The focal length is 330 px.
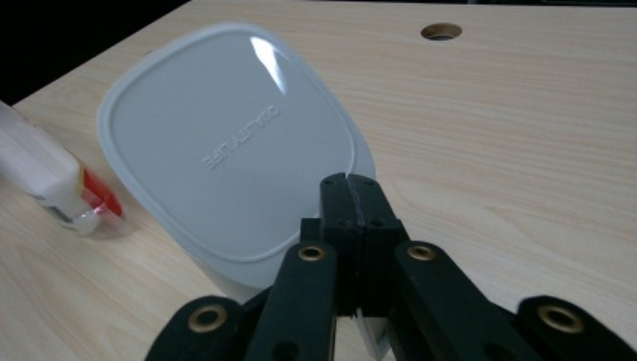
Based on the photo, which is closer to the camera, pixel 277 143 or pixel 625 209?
pixel 277 143

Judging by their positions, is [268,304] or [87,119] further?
[87,119]

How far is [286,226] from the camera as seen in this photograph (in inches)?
4.87

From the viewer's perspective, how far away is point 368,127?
0.315 metres

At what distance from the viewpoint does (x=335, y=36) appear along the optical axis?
0.453 m

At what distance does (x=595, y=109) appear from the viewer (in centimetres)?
27.8

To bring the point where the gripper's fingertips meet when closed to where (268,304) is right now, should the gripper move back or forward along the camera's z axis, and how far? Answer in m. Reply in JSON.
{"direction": "back", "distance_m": 0.056}

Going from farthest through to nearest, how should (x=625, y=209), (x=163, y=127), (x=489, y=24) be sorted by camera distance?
(x=489, y=24)
(x=625, y=209)
(x=163, y=127)

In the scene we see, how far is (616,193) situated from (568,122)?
7.7 centimetres

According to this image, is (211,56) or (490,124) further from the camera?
(490,124)

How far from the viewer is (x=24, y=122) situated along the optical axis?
0.205 metres

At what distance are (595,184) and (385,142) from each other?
0.513 ft

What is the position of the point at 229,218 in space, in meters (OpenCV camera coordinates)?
(-0.032, 0.014, 0.118)

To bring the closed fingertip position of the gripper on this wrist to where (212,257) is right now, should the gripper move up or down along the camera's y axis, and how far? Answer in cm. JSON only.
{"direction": "down", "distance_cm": 2.0}

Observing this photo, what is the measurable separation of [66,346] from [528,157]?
363mm

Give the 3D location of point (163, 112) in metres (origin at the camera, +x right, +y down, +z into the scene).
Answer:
(-0.054, -0.024, 0.113)

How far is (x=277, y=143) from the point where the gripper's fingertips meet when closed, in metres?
0.036

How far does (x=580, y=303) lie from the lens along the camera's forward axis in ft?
0.598

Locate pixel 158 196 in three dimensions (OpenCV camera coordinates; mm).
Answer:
(-53, 5, 109)

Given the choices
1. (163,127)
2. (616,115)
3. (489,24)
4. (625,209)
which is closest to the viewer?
(163,127)

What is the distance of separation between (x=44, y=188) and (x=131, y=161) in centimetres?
17.1

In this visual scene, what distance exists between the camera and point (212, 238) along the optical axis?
0.114 meters

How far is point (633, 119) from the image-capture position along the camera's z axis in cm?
26.3

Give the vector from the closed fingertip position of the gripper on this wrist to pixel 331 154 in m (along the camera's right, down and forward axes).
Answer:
(-0.004, -0.017, 0.020)

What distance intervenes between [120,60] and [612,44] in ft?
2.175

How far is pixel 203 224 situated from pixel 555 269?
206mm

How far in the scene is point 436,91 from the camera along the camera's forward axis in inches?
13.13
